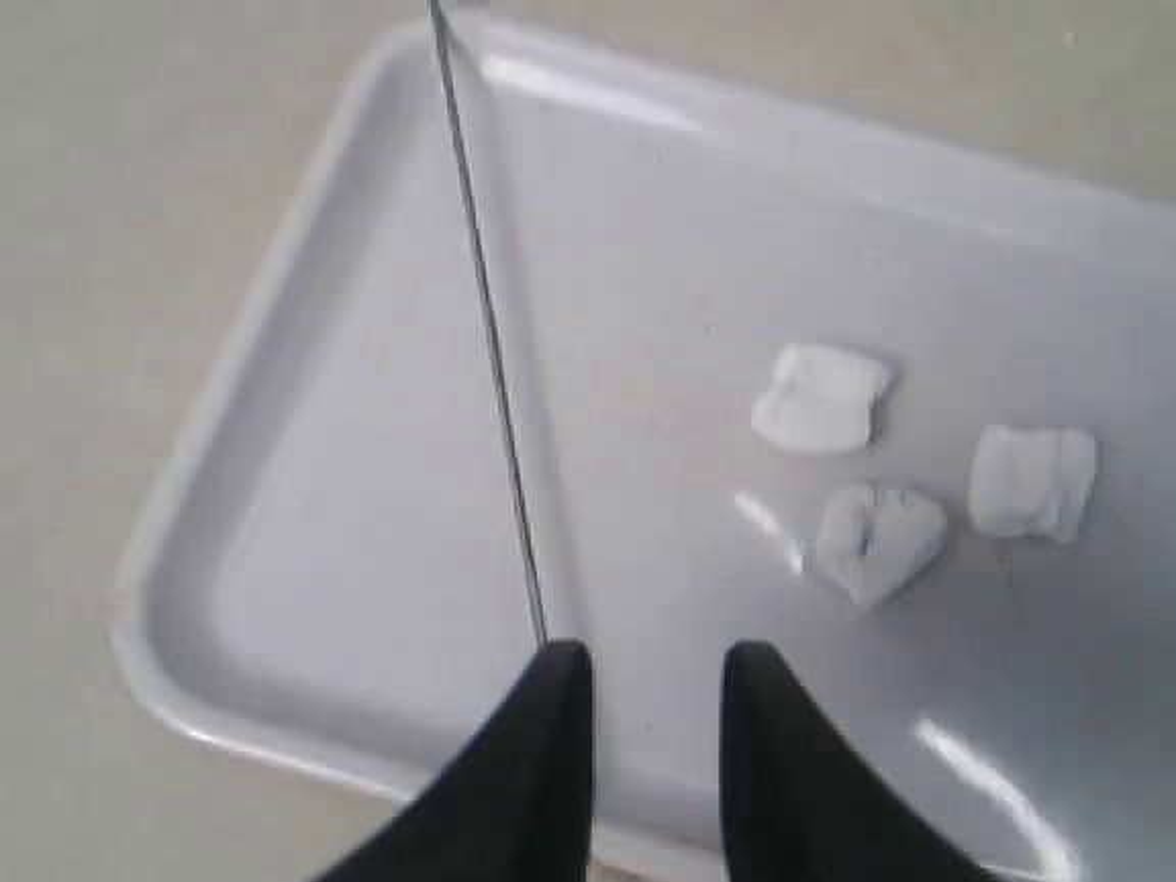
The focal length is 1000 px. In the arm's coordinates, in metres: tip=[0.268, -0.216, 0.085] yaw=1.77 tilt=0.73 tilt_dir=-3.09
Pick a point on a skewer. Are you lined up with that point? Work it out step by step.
Skewer: at (495, 348)
Where the gripper would land, going straight down: (591, 761)
Gap right in the image: about -0.026 m
Gap up in the image: about 0.098 m
Image right, in the arm's axes = (cos(yaw), sin(yaw)) = (cos(1.77), sin(1.77)) = (-0.198, 0.980)
Image up, in the arm's axes = (-sin(yaw), cos(yaw)) = (-0.980, -0.198)
Move = gap right * image right + gap up * image up = -0.026 * (-0.198, 0.980) + 0.098 * (-0.980, -0.198) = (-0.091, -0.045) m
New position = tip + move = (0.268, -0.216) + (-0.091, -0.045) = (0.177, -0.261) m
Distance to move = sqrt((-0.091)^2 + (-0.045)^2) = 0.102 m
Lined up (within 0.02 m)? 0.102 >= 0.02, so no
